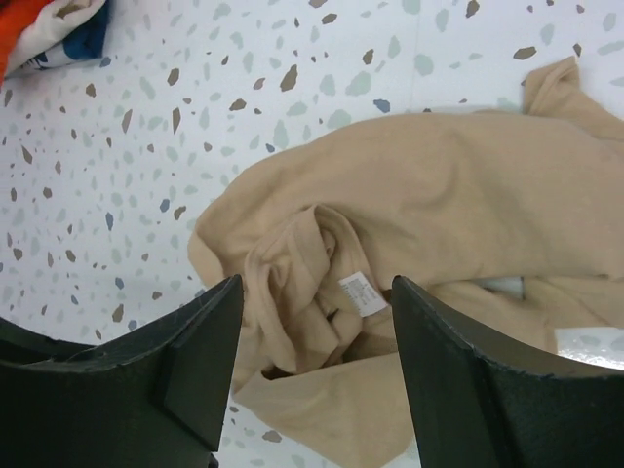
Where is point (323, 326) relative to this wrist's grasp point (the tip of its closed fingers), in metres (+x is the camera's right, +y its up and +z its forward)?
(0.004, -0.045, 0.132)

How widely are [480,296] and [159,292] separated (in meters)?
0.324

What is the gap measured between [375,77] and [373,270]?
15.9 cm

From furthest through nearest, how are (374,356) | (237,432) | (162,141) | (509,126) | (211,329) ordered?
(162,141)
(237,432)
(374,356)
(509,126)
(211,329)

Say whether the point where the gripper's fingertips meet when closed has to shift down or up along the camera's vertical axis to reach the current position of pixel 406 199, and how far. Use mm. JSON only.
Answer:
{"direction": "up", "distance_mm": 45}

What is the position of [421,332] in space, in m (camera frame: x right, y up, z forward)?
(0.028, -0.026, 0.107)

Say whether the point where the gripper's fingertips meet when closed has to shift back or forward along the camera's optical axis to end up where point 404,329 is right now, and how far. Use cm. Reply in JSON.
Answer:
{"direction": "back", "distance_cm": 2.0}

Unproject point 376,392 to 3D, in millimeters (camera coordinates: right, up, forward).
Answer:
(43, -115, 289)

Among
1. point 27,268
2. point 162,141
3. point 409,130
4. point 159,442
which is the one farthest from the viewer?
point 27,268

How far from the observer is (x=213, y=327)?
10.9cm

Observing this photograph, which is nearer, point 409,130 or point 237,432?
point 409,130

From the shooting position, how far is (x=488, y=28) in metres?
0.275

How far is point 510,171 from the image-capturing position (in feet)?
0.741

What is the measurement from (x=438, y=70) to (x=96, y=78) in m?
0.392

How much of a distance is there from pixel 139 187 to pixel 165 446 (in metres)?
0.397

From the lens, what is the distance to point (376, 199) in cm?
26.1

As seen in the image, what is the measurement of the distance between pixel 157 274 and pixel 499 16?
1.285 ft

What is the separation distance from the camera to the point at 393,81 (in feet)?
0.999

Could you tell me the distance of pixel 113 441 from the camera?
2.42 inches

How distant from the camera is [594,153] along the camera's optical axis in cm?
20.7

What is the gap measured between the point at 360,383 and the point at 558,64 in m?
0.262

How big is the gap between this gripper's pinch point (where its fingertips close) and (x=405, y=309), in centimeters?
3.7

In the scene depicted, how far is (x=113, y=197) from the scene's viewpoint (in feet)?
1.442

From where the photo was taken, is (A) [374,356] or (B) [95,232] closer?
(A) [374,356]

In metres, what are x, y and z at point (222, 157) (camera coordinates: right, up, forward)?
(-0.095, 0.081, 0.375)

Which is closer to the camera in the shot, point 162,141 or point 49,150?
point 162,141

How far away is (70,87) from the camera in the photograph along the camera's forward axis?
18.32 inches
